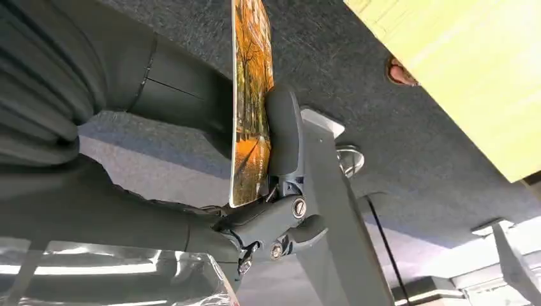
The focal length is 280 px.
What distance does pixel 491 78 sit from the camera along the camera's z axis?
10.32 inches

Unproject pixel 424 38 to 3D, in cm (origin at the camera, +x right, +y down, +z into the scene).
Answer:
(12.3, -9.3, 21.9)

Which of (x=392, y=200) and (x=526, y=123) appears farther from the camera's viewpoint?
(x=392, y=200)

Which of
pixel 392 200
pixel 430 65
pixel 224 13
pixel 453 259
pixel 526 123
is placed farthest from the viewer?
pixel 453 259

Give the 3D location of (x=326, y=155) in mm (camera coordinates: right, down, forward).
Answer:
(246, 1, 1233)

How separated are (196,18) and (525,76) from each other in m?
0.879

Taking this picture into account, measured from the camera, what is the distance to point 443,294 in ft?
13.234

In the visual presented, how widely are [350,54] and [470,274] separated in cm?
477.7

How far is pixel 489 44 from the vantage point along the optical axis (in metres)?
0.232

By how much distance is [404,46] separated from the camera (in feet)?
0.729

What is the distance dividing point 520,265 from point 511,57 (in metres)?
3.186

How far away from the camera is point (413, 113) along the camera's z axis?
1378mm

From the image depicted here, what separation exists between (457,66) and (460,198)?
8.075 feet

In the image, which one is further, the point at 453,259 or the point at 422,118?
the point at 453,259

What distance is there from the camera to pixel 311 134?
1.246 metres

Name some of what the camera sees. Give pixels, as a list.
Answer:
- card (251, 102)

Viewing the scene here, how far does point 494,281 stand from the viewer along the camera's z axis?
4.180 m

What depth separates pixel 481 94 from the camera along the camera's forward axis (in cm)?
27.6
